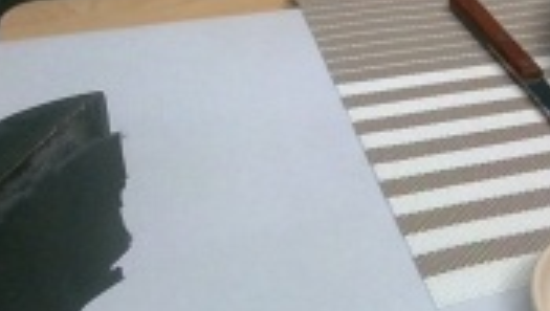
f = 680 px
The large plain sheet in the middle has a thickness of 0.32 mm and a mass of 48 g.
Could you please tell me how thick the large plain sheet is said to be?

The large plain sheet is said to be 0.32 mm thick.

am i right that the wooden-handled knife at column 542, row 98 is further from camera than the surface at column 539, row 39

no

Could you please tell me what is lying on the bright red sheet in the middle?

The sheet is whitish, not red; a dark, jagged-edged shape appears over it.

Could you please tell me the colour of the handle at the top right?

Reddish brown

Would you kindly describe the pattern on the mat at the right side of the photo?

The mat has alternating brown and white stripes.

For the log: distance between the surface at column 539, row 39 and the wooden-handled knife at column 542, row 98? Report lengths in centimeters. No need to be exact.

7 centimetres

